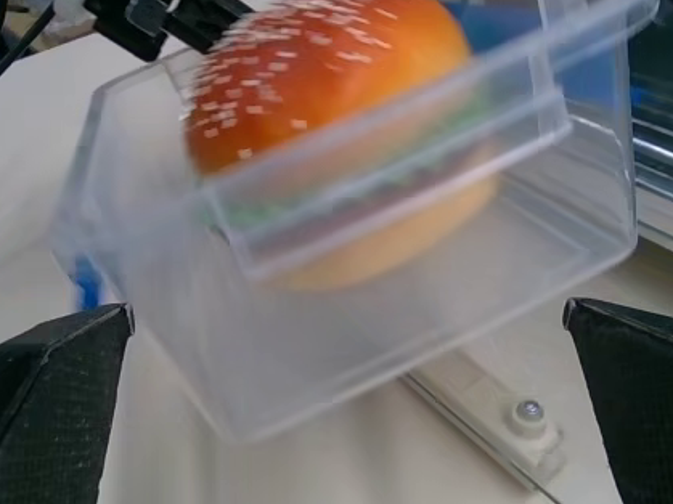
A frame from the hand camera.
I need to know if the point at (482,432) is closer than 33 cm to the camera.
yes
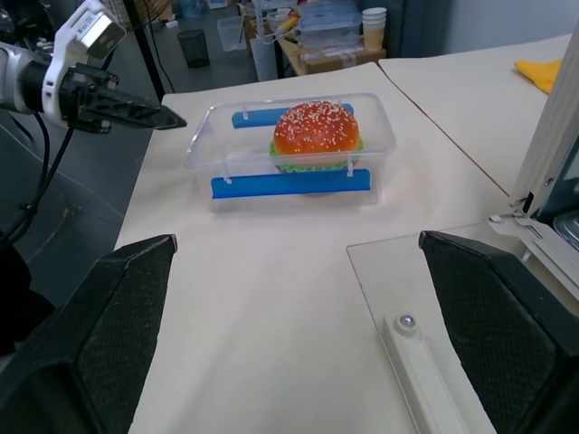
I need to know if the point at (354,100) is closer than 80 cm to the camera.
yes
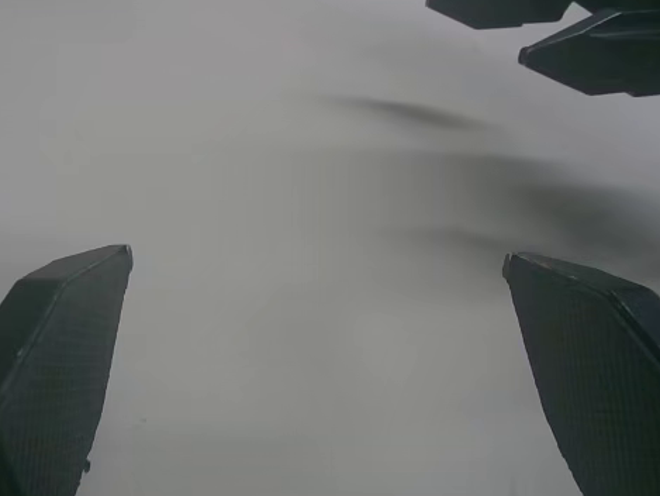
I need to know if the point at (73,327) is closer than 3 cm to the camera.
no
